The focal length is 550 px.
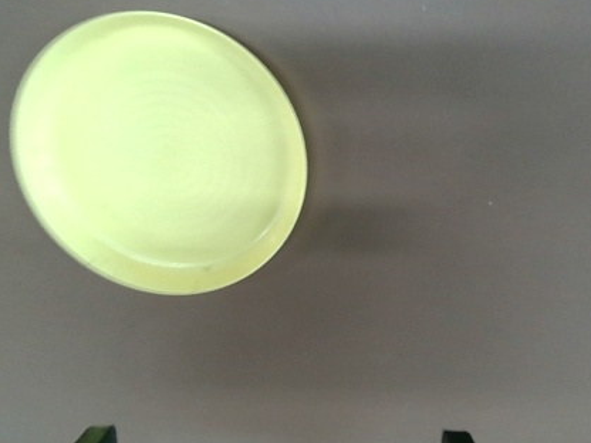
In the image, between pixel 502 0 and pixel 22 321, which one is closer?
pixel 502 0

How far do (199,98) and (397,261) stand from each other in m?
0.17

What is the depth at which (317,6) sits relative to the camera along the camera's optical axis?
12.77 inches

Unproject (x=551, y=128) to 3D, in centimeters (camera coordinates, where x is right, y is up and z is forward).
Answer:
(16.1, 5.8, 33.9)

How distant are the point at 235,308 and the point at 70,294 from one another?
12.3 cm

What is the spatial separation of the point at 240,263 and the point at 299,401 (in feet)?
0.44

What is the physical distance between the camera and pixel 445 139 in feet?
1.14

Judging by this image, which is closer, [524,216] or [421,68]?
[421,68]

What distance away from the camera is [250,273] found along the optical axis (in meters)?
0.38

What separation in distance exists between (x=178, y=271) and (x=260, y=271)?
5.9cm

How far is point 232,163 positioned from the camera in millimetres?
364

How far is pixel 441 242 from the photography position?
0.37m

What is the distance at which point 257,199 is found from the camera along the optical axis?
37.1 cm

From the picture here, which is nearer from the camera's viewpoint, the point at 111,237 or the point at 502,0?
the point at 502,0

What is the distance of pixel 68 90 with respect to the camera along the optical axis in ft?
1.16

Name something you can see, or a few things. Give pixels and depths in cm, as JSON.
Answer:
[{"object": "yellow plate", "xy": [158, 151], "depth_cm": 36.5}]

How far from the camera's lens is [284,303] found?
0.40 metres

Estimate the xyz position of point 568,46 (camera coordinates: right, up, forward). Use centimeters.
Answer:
(16.2, 10.4, 32.1)
